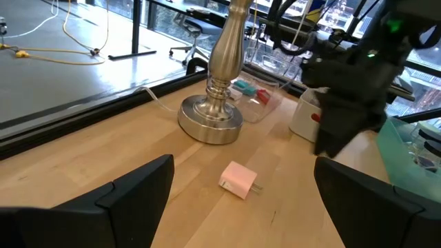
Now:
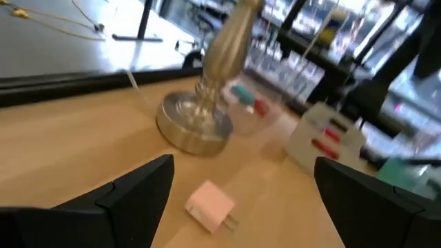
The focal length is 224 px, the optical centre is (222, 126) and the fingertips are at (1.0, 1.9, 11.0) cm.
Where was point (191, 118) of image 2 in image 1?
[208, 116]
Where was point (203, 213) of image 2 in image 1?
[233, 185]
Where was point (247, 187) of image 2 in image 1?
[264, 162]
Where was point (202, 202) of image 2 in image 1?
[231, 178]
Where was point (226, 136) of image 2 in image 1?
[238, 126]
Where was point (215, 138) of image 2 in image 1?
[230, 128]
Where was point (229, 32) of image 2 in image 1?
[226, 42]
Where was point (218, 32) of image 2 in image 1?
[213, 38]
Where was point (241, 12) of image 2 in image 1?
[232, 23]
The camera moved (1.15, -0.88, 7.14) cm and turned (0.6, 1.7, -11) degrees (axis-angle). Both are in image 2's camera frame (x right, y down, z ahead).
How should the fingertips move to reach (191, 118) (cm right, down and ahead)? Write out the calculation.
Match in image 1: (208, 116)
Lens distortion: small, but the parallax is too slight for a reliable depth
Estimated depth ≈ 33.6 cm
Right of the camera = (x - centre x) × depth / focal length = (191 - 222) × 33.6 / 224 = -4.7 cm
Down from the camera = (y - centre y) × depth / focal length = (118 - 126) × 33.6 / 224 = -1.2 cm
From the fingertips = (right, down, depth) - fingertips = (-4.7, -1.2, 33.6) - (1.0, 1.9, 11.0) = (-5.7, -3.1, 22.6) cm
Would the fingertips close on that exact spot? no
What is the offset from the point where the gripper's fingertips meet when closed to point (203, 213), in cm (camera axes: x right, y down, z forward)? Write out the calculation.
Match in image 1: (233, 185)
Lens distortion: small
Without the rotation = (233, 185) rotated by (-0.6, -1.7, 11) degrees = (215, 188)
Parallax in y = 188 - 213 = -25 px
Pixels from centre = 188 - 126 = 62 px
Depth = (focal length × move down - pixels from centre × move ahead) / parallax = (224 × (-0.88) - 62 × 7.14) / (-25) = (-197.12 - 442.68) / (-25) = -639.8 / (-25) = 25.6 cm
Right of the camera = (x - centre x) × depth / focal length = (203 - 222) × 25.6 / 224 = -2.2 cm
Down from the camera = (y - centre y) × depth / focal length = (213 - 126) × 25.6 / 224 = 9.9 cm
From the fingertips = (right, down, depth) - fingertips = (-2.2, 9.9, 25.6) - (1.0, 1.9, 11.0) = (-3.2, 8.0, 14.6) cm
Would the fingertips close on that exact spot? no
